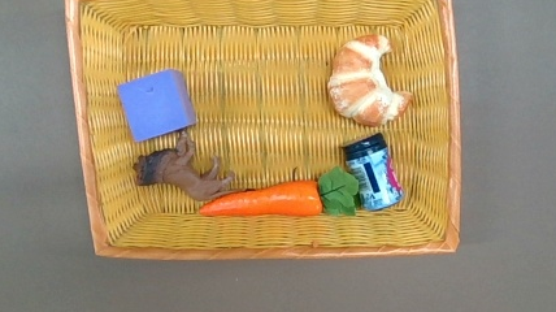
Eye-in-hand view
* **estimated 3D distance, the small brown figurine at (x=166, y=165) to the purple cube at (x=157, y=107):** 7.1 cm
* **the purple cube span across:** 6.4 cm
